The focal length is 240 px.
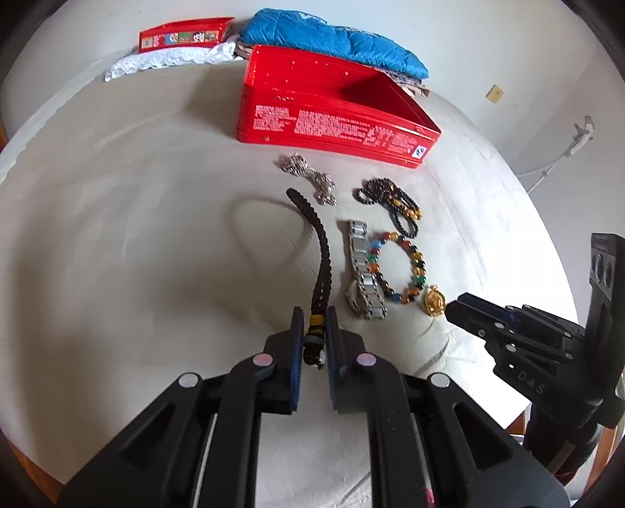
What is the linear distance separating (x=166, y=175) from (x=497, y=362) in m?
0.30

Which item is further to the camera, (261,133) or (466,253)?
(466,253)

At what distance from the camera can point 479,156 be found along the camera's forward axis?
461 millimetres

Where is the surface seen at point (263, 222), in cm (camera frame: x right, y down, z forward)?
(-4.1, -2.8, 19.0)

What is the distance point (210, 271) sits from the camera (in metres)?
0.16

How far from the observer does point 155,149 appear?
0.20 metres

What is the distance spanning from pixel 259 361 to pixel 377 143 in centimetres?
27.1

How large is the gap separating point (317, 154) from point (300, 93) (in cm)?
7.6

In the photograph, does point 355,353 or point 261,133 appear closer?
point 355,353

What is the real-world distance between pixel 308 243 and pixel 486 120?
4.262 ft

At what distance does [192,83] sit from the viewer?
285 millimetres

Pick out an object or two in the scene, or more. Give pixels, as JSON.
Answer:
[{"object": "white lace cloth", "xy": [172, 61]}]

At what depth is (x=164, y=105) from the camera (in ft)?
0.78

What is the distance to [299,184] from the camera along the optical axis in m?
0.22

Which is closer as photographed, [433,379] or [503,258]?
[433,379]

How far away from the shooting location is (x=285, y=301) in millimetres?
165

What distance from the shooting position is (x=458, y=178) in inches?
13.44

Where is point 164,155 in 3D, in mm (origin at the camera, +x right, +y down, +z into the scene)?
(-154, -105, 197)
